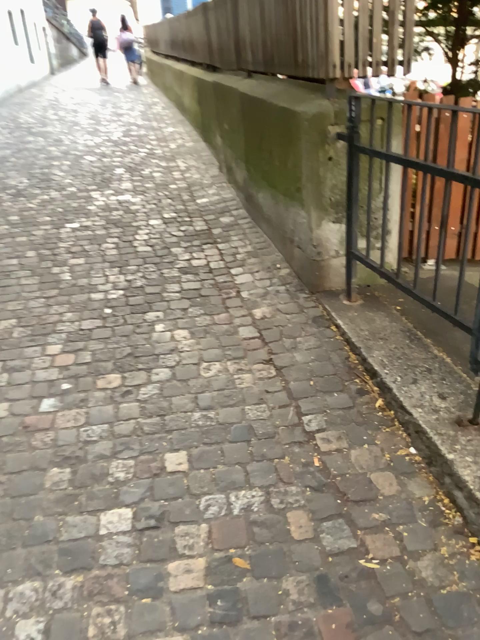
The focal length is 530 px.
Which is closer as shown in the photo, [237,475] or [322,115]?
[237,475]

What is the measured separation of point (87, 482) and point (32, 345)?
0.96 meters

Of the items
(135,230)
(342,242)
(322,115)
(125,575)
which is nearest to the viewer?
(125,575)

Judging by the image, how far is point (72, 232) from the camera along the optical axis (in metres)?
3.75

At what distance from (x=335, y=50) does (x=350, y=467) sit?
1849 mm

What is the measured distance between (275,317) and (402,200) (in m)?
0.84

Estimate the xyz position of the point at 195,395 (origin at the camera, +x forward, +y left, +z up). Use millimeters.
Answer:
(2133, 185, -310)

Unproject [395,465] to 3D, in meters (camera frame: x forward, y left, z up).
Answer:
(1.75, -0.51, -0.49)

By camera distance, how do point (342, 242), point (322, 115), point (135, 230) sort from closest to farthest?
point (322, 115) → point (342, 242) → point (135, 230)

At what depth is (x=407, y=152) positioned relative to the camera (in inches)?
97.6

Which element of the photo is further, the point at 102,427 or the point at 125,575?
the point at 102,427

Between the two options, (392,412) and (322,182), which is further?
(322,182)

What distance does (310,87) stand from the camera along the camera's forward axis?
2.76 metres

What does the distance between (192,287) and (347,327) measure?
95 cm

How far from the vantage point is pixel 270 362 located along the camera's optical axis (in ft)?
7.58

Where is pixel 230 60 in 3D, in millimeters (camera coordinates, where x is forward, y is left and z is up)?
(4199, 87, 2049)

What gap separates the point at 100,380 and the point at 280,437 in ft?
2.70

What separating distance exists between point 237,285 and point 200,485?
146cm

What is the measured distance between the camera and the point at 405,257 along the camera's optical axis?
257 cm

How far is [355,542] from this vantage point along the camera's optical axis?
1508 mm

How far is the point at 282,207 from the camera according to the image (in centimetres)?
305

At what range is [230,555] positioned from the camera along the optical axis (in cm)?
149

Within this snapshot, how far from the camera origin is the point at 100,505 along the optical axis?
1.65 metres
